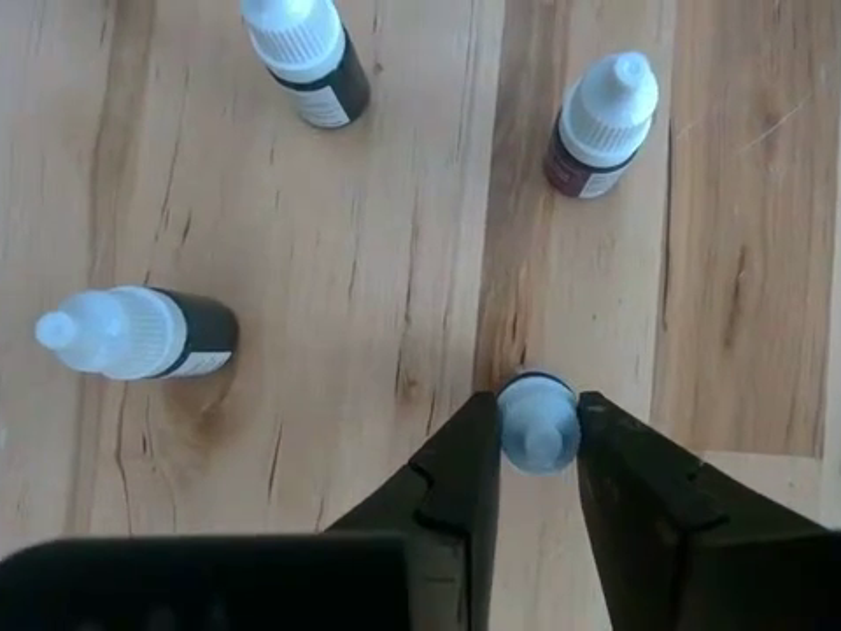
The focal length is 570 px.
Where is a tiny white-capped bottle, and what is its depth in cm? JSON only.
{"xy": [538, 418], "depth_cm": 10.3}
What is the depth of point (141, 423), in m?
0.14
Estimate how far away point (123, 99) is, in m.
0.14
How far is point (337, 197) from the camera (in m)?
0.14
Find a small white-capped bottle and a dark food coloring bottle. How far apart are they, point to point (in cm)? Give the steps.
Small white-capped bottle: at (121, 332), depth ~ 9.7 cm
Dark food coloring bottle: at (296, 32), depth ~ 10.3 cm
Difference in the image plane ~ 6.1 cm
Depth difference = 10.3 - 9.7 = 0.6 cm
Straight-line distance = sqrt(difference in the image plane**2 + depth difference**2) = sqrt(6.1**2 + 0.6**2) = 6.1 cm
